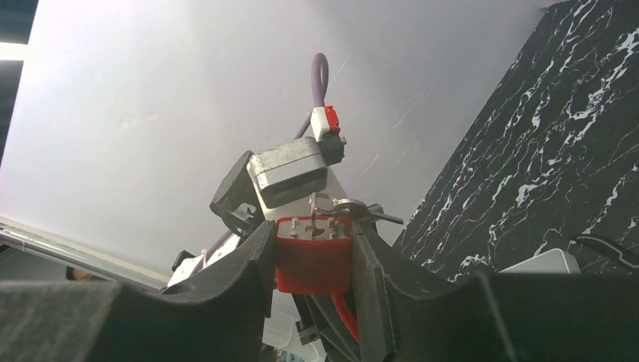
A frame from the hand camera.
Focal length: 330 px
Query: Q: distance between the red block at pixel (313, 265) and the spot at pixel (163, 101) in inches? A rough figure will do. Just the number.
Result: 29
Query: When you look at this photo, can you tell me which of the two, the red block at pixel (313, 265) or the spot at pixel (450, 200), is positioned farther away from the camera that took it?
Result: spot at pixel (450, 200)
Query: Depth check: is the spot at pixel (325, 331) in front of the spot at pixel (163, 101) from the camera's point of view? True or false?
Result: True.
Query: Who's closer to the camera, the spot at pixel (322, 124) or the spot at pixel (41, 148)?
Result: spot at pixel (322, 124)
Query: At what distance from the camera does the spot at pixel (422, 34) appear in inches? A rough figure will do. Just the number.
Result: 28
